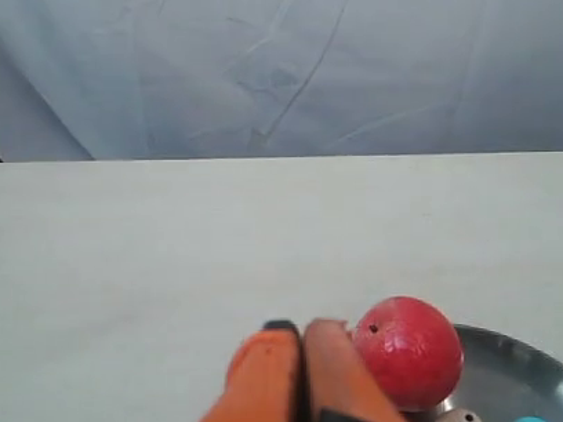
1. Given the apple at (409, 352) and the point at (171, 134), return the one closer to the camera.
The apple at (409, 352)
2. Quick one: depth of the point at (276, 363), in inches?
3.9 in
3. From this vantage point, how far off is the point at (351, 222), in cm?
66.8 cm
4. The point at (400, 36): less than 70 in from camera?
Yes
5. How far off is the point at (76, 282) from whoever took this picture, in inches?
23.3 in
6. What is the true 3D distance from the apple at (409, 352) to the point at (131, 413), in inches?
8.2 in
